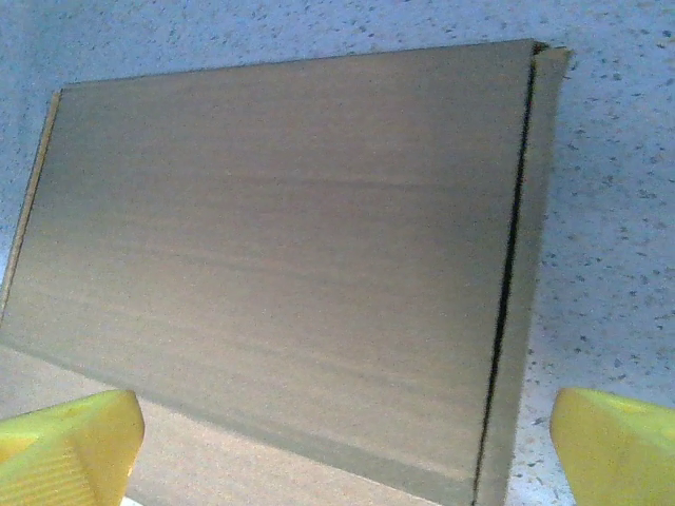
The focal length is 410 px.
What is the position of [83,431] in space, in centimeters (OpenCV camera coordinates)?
(-4.6, 3.2, 7.4)

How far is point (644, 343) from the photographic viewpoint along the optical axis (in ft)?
0.522

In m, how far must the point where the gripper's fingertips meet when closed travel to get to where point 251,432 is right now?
0.085

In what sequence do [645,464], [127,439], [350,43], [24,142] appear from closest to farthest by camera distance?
[645,464], [127,439], [350,43], [24,142]

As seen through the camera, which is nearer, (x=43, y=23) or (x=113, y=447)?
(x=113, y=447)

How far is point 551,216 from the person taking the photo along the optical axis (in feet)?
0.590

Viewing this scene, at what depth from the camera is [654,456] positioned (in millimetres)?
64

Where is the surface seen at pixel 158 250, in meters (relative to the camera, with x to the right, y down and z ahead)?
(-0.086, -0.003, 0.196)

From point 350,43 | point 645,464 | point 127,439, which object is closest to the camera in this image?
point 645,464

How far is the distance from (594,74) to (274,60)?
0.575 ft

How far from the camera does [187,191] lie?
19.3cm

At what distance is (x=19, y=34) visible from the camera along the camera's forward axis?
1.260 ft

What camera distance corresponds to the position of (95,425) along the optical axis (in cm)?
7.7

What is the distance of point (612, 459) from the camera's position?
0.241 ft

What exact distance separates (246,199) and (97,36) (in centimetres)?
27.2

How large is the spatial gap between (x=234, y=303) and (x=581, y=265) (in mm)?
146

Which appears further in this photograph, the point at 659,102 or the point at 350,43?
the point at 350,43

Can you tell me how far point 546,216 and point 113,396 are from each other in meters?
0.175

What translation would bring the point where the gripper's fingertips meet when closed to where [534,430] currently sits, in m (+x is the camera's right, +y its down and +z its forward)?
(0.079, 0.037, 0.076)

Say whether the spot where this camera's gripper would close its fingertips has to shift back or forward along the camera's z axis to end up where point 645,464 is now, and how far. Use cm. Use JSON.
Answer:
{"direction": "back", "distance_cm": 2.7}

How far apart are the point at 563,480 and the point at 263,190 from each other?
0.557 ft

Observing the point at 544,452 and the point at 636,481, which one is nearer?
the point at 636,481

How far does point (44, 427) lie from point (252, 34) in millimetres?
263

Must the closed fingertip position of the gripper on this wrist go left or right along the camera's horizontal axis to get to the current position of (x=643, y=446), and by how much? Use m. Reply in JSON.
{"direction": "right", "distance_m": 0.048}

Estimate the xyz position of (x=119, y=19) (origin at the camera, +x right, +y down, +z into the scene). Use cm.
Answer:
(-17.6, -19.1, 32.7)

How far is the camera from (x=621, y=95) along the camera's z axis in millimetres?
177

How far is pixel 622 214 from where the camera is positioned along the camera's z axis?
0.169 meters
